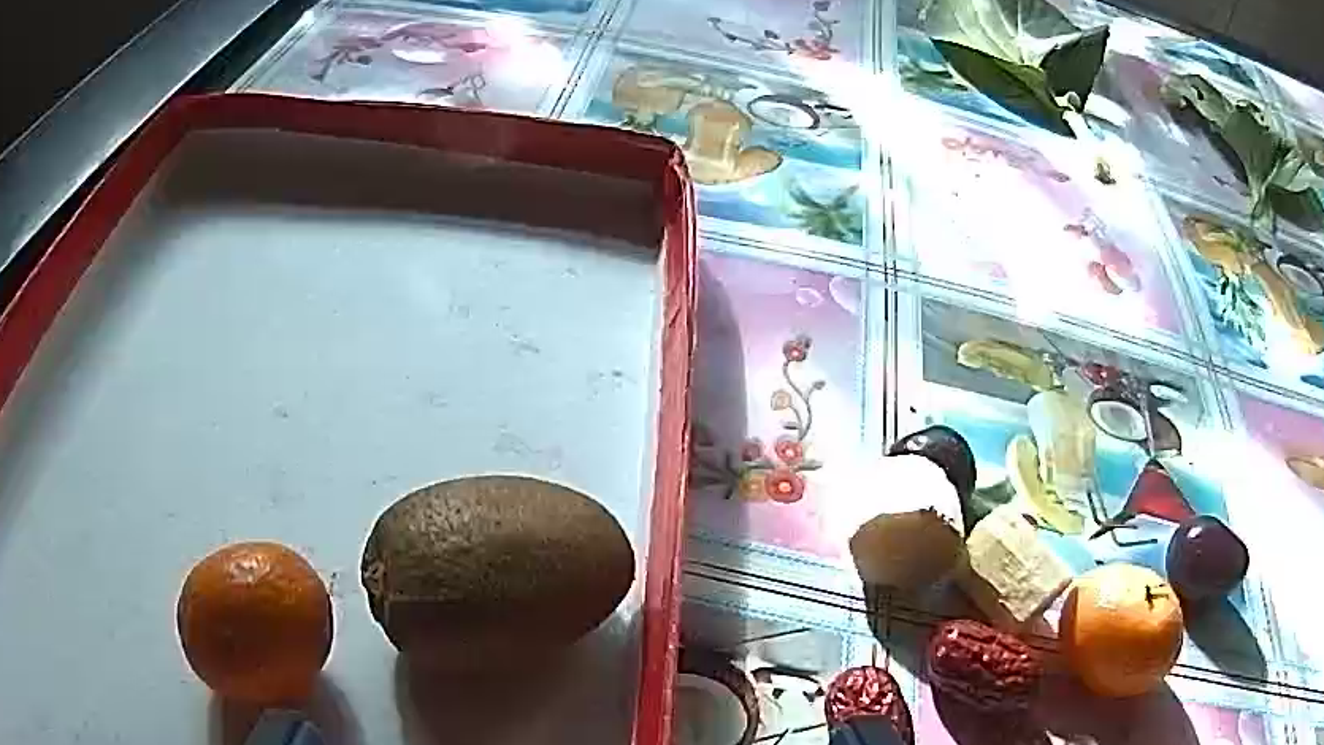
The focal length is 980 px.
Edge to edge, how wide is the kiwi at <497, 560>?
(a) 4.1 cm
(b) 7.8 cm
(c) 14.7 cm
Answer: a
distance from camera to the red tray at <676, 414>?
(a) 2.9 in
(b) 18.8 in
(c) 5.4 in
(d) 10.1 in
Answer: d
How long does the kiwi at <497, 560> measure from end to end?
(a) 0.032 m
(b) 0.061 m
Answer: b
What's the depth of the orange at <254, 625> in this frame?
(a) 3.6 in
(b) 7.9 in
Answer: b
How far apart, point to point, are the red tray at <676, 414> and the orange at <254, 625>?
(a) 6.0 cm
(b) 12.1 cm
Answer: b
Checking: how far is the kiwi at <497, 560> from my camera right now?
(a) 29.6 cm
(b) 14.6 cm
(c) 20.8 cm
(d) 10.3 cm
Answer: c
